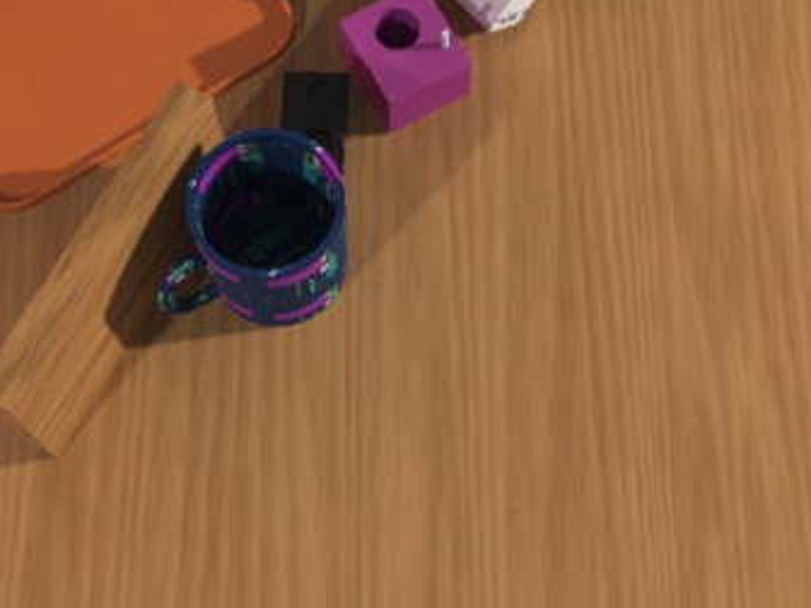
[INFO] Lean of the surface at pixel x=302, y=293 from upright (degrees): 1°
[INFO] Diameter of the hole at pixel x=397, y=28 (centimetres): 3.0 centimetres
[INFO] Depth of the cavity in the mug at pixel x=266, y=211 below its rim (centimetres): 10.4 centimetres
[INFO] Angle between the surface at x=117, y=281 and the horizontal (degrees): 90°
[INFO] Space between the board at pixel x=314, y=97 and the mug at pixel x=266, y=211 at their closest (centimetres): 1.7 centimetres
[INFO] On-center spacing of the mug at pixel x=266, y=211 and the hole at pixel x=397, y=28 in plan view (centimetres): 16.0 centimetres
